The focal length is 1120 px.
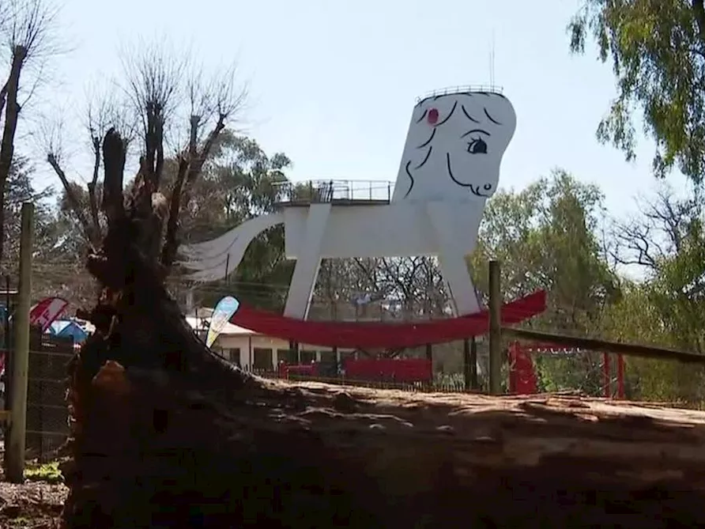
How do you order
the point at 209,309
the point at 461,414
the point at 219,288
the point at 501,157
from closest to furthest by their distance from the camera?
the point at 461,414, the point at 501,157, the point at 209,309, the point at 219,288

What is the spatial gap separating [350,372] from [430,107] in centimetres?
890

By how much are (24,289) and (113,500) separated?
9.44 feet

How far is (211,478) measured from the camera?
4883mm

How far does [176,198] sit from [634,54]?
7300 millimetres

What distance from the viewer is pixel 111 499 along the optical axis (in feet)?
16.5

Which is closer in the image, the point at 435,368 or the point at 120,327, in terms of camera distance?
the point at 120,327

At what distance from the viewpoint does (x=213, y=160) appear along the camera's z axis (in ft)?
168

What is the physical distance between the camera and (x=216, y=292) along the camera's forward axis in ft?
150

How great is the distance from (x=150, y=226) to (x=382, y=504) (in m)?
1.74

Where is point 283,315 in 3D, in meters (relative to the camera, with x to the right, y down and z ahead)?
(-1.87, 1.39, 30.44)

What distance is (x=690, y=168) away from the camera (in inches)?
652

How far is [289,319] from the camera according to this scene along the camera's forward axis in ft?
96.9

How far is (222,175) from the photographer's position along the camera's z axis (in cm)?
5524

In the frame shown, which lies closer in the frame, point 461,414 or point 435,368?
point 461,414

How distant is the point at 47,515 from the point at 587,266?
4680 centimetres

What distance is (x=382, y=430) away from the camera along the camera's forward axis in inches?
185

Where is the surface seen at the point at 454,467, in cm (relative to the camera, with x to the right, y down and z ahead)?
(42, 83, 457)

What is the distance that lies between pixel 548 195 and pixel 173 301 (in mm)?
50446

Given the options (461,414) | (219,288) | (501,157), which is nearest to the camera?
(461,414)

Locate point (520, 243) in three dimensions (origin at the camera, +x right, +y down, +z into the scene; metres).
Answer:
(8.05, -1.02, 53.67)

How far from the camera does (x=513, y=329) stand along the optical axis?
7927 millimetres

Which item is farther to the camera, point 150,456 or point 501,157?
point 501,157
